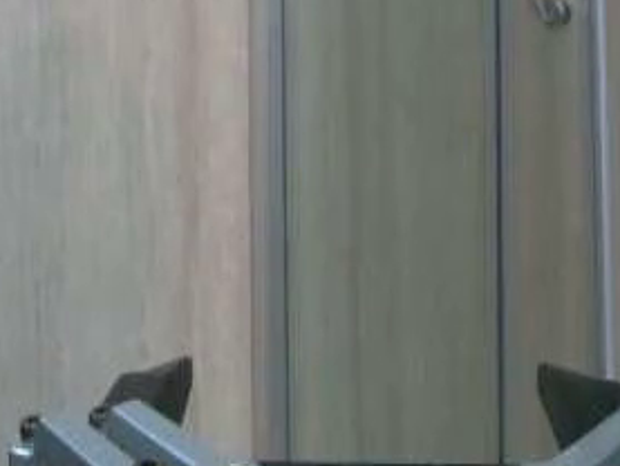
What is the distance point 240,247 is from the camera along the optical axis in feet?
3.030

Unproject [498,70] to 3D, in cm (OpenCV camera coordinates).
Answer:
(16.0, -10.5, 61.2)

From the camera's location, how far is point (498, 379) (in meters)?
0.631

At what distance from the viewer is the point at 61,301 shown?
811 mm

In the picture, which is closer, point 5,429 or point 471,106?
point 471,106

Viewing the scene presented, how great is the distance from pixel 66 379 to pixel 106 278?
91mm

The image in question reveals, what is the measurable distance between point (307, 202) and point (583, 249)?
37.3 centimetres

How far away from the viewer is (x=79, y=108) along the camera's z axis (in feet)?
2.648

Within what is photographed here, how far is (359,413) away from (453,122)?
27.4cm

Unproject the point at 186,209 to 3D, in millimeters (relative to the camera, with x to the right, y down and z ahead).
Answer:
(-148, -24, 883)

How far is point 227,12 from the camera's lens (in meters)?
0.893

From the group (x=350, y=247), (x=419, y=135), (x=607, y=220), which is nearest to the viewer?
(x=607, y=220)

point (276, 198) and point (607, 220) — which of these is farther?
point (276, 198)

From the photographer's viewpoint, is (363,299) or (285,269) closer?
(363,299)

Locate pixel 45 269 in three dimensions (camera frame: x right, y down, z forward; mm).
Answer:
(-285, 28, 800)

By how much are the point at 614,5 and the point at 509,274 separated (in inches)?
33.47

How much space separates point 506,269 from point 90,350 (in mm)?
469

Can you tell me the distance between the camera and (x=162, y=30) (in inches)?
33.52

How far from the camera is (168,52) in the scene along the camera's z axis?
0.858m

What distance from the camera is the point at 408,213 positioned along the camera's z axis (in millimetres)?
727

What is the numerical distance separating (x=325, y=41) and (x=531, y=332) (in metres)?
0.372

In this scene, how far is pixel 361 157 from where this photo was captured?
0.793 m

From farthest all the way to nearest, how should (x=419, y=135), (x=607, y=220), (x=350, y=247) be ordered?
(x=350, y=247)
(x=419, y=135)
(x=607, y=220)
